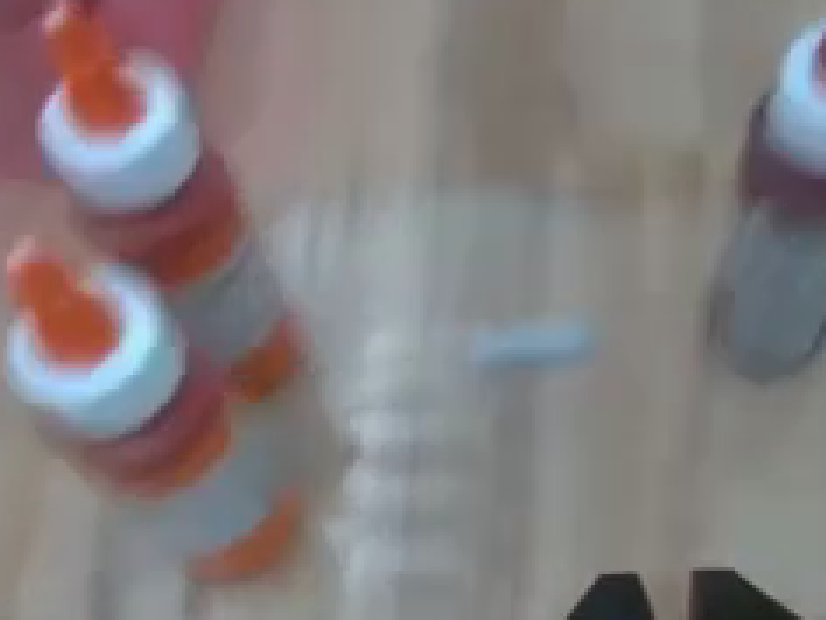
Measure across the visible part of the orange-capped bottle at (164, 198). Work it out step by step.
Actual size ≈ 3.3 cm
Opposite edges: (88, 240), (226, 165)
Size in pixels = sqrt((226 - 88)^2 + (240 - 165)^2) = 157 px
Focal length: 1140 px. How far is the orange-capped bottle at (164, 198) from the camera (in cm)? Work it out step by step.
Depth = focal length * actual size / size in pixels = 1140 * 3.3 / 157 = 24.0 cm
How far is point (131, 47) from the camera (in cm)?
34.9
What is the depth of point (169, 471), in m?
0.222
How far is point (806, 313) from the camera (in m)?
0.285
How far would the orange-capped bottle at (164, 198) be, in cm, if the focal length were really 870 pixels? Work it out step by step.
Depth = focal length * actual size / size in pixels = 870 * 3.3 / 157 = 18.3 cm
